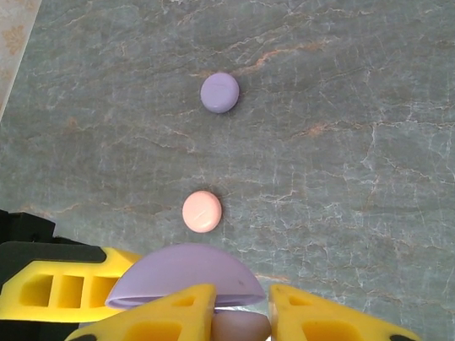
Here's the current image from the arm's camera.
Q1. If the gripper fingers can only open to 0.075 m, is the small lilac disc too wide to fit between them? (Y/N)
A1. N

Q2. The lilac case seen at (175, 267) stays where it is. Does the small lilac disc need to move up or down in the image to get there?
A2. down

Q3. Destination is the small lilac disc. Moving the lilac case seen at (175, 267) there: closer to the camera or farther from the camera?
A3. farther

